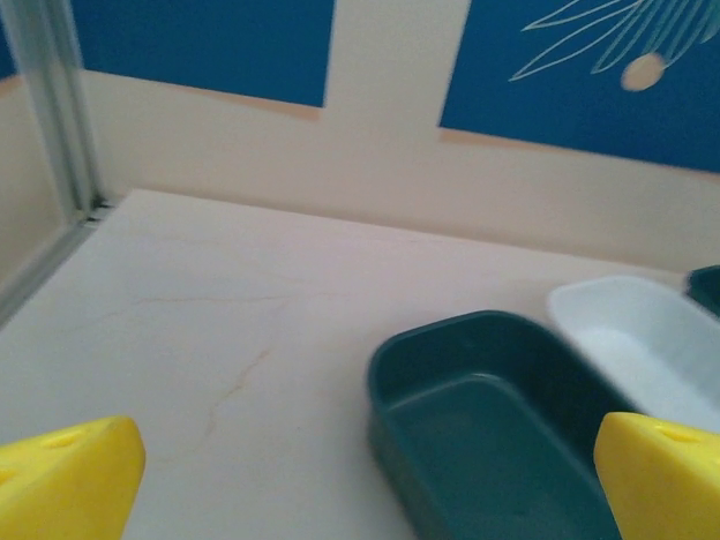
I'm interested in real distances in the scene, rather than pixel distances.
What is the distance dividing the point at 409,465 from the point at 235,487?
11.5 centimetres

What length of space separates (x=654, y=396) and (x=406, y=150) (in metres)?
0.337

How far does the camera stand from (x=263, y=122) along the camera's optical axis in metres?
0.489

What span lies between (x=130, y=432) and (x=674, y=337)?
46.9 centimetres

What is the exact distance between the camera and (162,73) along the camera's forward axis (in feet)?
1.512

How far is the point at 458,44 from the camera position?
43.8 cm

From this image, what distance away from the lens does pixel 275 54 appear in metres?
0.448

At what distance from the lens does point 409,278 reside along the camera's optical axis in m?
0.476

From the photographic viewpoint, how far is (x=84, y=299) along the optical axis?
15.15 inches

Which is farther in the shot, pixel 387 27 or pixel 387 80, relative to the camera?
pixel 387 80

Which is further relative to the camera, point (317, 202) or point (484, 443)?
point (317, 202)

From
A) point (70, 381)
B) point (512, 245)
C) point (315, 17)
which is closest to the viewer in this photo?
point (70, 381)

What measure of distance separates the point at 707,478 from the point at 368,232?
479mm

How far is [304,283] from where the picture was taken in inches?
17.53

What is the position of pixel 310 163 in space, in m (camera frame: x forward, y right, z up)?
(0.516, -0.056, 0.121)

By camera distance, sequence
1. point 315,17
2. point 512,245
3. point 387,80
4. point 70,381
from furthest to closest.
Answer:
point 512,245 > point 387,80 > point 315,17 > point 70,381

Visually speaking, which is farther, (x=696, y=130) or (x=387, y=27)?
(x=696, y=130)

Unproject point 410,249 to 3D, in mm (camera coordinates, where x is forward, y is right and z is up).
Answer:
(520, 57, 23)

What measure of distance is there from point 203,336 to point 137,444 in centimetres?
29.1

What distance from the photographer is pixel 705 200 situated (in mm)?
529

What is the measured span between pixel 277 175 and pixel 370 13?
0.651ft

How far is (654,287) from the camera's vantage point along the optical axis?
420 millimetres

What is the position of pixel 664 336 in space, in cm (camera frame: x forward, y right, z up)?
(42.3, 28.6, -6.3)
